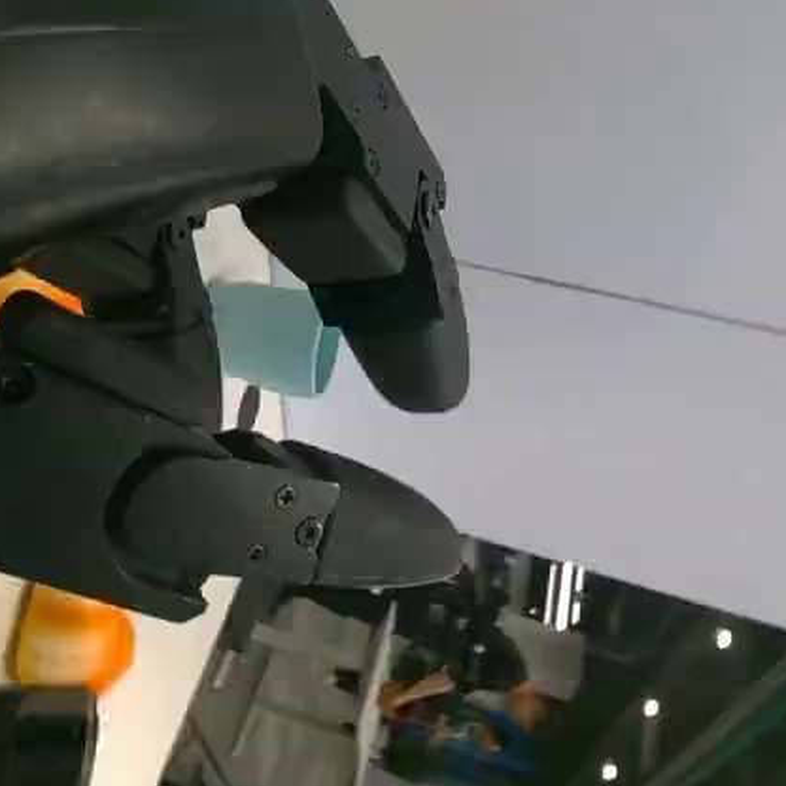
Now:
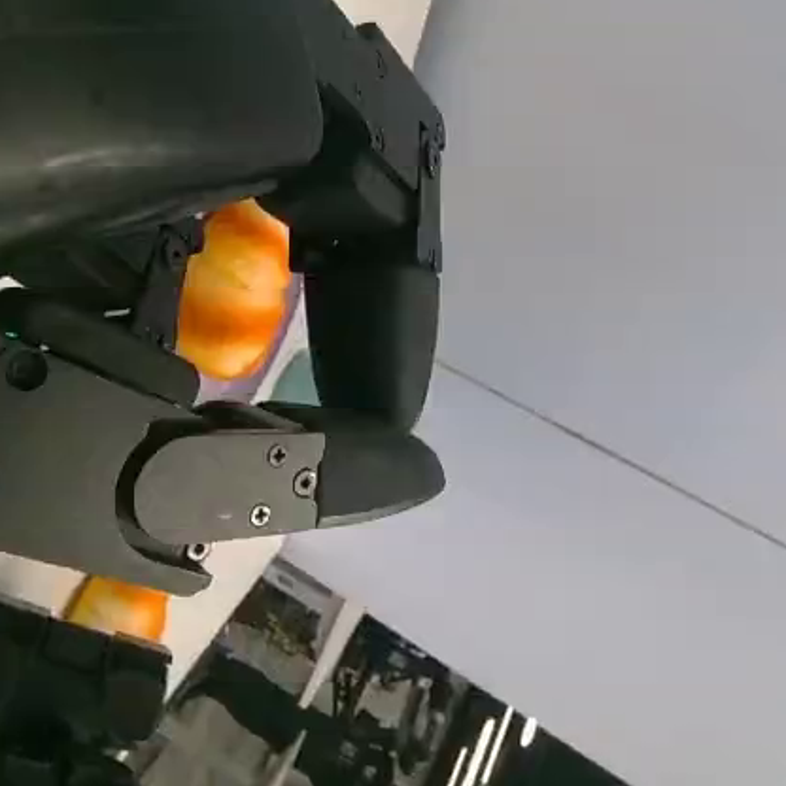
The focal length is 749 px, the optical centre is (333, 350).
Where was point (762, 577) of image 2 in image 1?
[774, 372]
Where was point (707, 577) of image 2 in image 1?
[716, 387]
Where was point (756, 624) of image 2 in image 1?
[779, 421]
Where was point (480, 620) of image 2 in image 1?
[497, 487]
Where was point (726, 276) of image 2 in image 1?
[655, 50]
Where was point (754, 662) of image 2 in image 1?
[785, 458]
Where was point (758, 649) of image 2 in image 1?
out of view
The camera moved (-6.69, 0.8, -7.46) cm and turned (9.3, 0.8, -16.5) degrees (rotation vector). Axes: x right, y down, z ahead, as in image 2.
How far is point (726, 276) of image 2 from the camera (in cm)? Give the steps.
In image 1: (655, 50)
Lens distortion: small
Without the rotation = (655, 50) rotated by (-9.3, -0.8, 16.5) degrees = (682, 279)
Disparity in x = 682 − 726 = -44 px
Pixels from centre = 682 − 333 = 349 px
Depth = (focal length × move right − pixels from centre × move ahead) / disparity = (749 × (-6.69) − 349 × (-7.46)) / (-44) = (-5010.81 − (-2603.54)) / (-44) = -2407.27 / (-44) = 54.7 cm
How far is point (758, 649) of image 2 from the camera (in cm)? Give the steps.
In image 1: out of view, so can't triangulate
Depth by eye ≈ 66.0 cm
